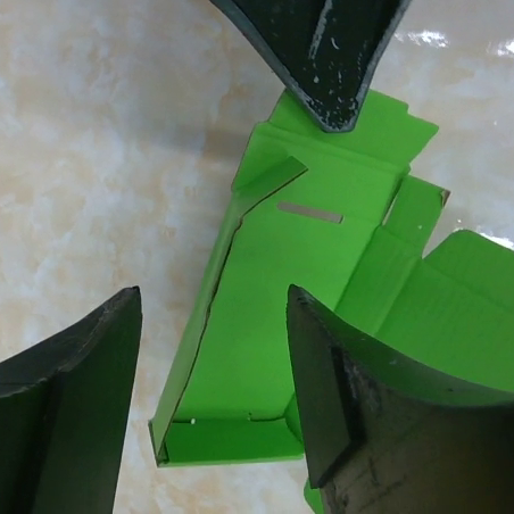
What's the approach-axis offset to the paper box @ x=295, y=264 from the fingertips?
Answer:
3.7 centimetres
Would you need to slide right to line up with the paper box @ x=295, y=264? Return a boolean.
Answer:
true
